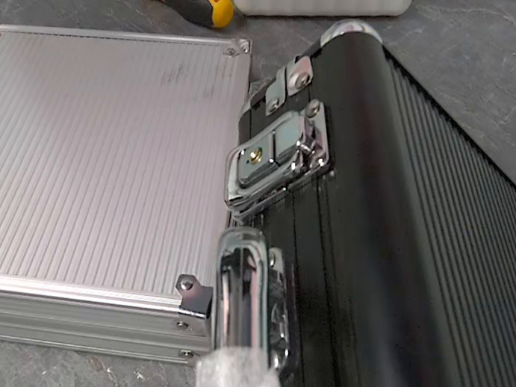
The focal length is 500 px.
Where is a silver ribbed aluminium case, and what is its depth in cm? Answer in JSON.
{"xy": [34, 221], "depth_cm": 27.4}
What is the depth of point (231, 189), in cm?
17.6
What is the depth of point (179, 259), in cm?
25.8
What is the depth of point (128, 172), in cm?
29.2
